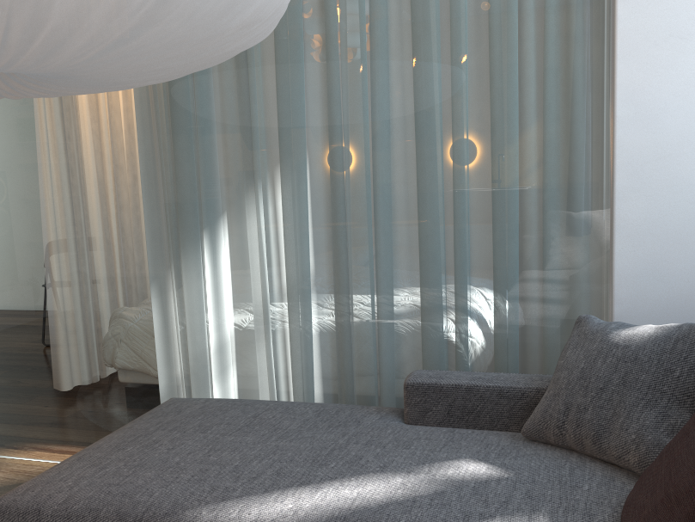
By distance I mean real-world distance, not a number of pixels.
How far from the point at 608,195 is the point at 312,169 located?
39.5 inches

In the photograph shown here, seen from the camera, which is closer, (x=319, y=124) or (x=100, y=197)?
(x=319, y=124)

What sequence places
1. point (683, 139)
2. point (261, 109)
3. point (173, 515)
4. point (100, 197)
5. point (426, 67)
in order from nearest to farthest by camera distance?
point (173, 515) → point (683, 139) → point (426, 67) → point (261, 109) → point (100, 197)

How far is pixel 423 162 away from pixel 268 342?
896 mm

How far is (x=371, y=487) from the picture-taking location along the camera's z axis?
1.85 m

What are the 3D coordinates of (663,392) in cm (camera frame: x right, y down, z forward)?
(78, 33, 190)

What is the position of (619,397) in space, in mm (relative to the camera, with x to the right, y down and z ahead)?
(693, 348, 1943)

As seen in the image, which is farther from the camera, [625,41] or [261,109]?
[261,109]

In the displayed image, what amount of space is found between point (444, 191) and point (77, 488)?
148cm

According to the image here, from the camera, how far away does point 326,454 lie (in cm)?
207

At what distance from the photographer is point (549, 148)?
248 centimetres

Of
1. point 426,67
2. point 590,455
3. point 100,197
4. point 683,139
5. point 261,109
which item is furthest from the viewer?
point 100,197

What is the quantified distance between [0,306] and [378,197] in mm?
1770

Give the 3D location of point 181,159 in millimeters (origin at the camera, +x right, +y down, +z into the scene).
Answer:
(-631, -385, 2889)

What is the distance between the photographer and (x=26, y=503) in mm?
1905

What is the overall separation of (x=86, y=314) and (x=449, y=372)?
5.21 ft

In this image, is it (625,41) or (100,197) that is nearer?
(625,41)

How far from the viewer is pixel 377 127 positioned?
2.64 metres

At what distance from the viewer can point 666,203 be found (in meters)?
2.39

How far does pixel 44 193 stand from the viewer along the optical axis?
3.10m

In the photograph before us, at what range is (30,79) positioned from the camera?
183 cm

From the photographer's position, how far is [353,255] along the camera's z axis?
8.95 ft

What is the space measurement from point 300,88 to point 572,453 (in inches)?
59.9
